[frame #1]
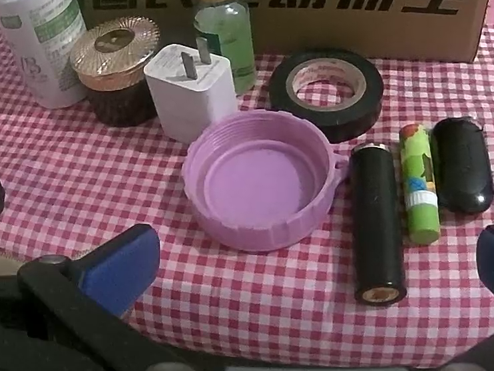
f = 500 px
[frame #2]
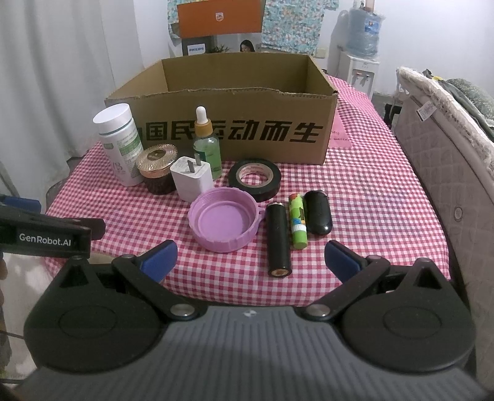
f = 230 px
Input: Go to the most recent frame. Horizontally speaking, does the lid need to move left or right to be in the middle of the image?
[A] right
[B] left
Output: [A]
